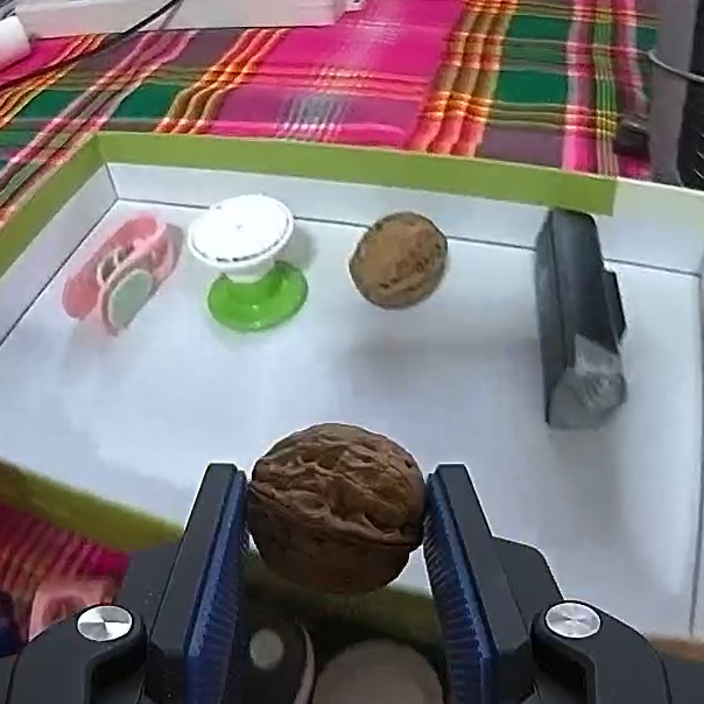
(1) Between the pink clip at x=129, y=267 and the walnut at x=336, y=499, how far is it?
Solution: ~6.2 inches.
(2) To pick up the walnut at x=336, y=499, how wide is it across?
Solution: ~1.1 inches.
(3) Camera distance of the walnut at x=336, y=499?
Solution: ~4.3 inches.
